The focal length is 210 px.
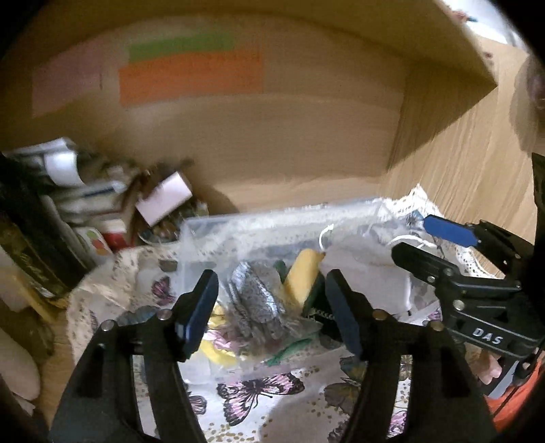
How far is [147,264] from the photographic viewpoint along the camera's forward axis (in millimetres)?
216

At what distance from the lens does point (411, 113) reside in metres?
0.331

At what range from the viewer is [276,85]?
26.5 centimetres

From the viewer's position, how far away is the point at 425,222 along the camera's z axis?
0.161 metres

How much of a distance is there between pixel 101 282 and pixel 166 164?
19.5 centimetres

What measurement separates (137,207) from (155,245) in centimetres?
5.6

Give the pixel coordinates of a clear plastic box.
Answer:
(272, 216)

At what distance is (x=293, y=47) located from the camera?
23.0 centimetres

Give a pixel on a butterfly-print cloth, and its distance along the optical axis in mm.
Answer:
(259,392), 143 mm

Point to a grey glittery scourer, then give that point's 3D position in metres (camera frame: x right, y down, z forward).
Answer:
(259,300), at (-0.010, 0.058, 0.144)

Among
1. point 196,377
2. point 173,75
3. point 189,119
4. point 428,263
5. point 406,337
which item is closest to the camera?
point 406,337

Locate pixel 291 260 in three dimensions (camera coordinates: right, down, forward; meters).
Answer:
(0.024, 0.054, 0.274)

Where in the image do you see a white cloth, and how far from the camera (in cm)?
[361,269], 18.1 cm

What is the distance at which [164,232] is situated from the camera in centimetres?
24.2

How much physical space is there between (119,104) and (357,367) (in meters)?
0.433

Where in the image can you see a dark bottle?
(42,227)

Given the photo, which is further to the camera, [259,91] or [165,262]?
[259,91]

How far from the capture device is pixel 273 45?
0.222 m

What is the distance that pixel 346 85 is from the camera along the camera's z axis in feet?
0.963

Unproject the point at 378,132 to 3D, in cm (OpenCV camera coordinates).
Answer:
(22.6, -18.6, 37.6)

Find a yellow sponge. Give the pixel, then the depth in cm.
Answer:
(303, 272), 18.2 cm

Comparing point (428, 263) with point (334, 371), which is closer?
point (428, 263)

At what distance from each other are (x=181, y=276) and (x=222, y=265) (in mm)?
101
